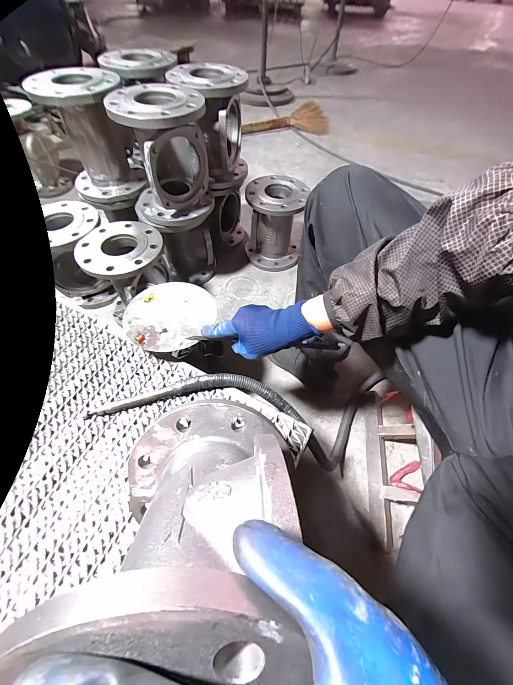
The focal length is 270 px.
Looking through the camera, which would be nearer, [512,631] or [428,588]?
[512,631]

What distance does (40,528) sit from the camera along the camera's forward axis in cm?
34.4

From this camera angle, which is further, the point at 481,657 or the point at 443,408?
the point at 443,408

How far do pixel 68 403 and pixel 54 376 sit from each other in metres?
0.06

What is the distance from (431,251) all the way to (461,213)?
0.150ft

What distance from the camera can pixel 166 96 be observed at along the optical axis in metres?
0.55

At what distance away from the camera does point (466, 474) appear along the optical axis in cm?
28.3

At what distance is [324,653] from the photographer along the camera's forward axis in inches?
3.63

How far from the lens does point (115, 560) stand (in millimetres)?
328

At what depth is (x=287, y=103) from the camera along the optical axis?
2.01 m

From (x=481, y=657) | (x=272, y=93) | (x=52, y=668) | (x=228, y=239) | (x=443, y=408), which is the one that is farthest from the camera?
(x=272, y=93)

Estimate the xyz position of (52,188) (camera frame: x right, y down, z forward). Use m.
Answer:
(-0.821, -0.619, 1.069)

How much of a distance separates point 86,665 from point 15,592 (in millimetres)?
357

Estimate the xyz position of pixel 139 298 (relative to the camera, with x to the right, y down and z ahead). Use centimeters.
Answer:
(-22.7, -8.5, 51.4)

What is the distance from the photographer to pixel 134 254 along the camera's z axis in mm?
605

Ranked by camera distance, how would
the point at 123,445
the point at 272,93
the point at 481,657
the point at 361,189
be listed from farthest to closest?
the point at 272,93, the point at 123,445, the point at 361,189, the point at 481,657

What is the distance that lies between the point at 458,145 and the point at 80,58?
2.16 metres

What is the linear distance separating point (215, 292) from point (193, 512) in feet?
2.40

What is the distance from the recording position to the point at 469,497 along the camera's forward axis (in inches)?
10.71

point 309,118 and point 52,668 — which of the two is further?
point 309,118

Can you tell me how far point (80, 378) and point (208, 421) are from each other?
30.4 cm

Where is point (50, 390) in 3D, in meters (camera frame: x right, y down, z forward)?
(-0.347, 0.081, 0.447)

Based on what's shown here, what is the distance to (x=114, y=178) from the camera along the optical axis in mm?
695
